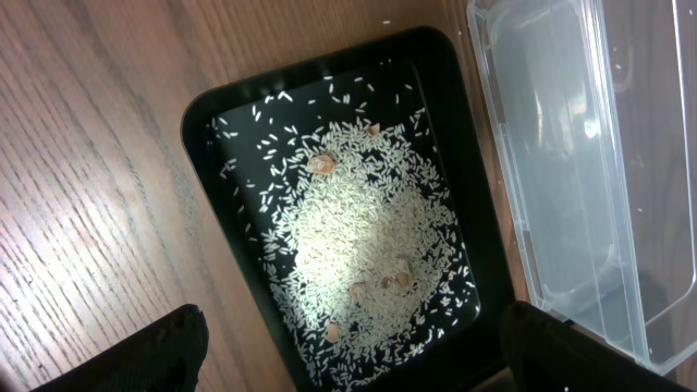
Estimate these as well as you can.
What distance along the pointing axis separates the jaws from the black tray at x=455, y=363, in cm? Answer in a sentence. Only counting the approach direction, the black tray is forward of the fingertip plane by 15.1 cm.
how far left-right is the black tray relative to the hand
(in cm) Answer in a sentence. The off-center distance of the black tray from the gripper centerline is 9.5 cm right.
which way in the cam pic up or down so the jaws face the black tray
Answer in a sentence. Judging by the wrist camera, the tool tip reaches alignment with the black tray by moving down.
